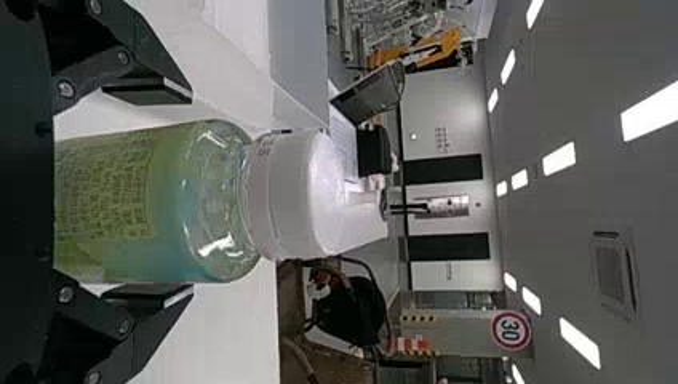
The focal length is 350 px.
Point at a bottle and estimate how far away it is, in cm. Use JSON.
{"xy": [160, 199], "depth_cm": 9.3}
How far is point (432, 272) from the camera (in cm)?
696.3
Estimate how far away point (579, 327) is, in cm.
405.8
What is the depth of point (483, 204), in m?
6.727
